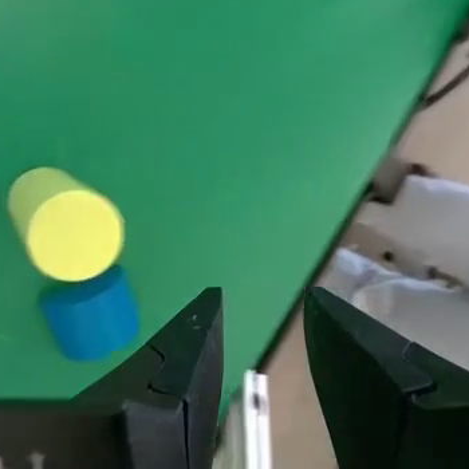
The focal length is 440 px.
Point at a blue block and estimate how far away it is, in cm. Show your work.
Location: (91, 312)
Edge pixels: (51, 330), (134, 304)
Apparent span = √((134 − 51)² + (330 − 304)²) = 87 px
Actual span ≈ 3.6 cm
Depth = focal length × actual span ÷ apparent span = 440 × 3.6 ÷ 87 = 18.2 cm
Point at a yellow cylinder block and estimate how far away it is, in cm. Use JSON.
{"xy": [69, 227], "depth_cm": 12.7}
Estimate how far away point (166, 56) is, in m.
0.190
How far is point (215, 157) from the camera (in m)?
0.215
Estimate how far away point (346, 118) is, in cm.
25.4
